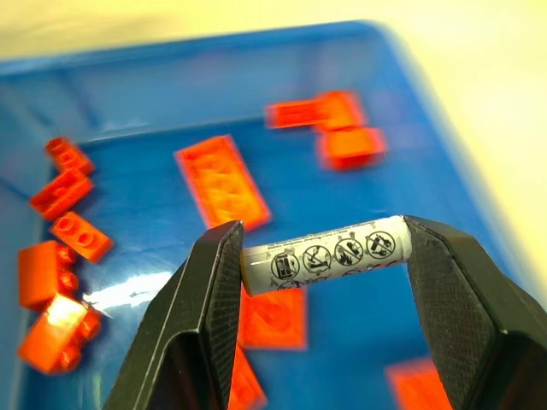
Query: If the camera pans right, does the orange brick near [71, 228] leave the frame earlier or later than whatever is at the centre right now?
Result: earlier
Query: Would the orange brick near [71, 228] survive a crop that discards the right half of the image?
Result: yes
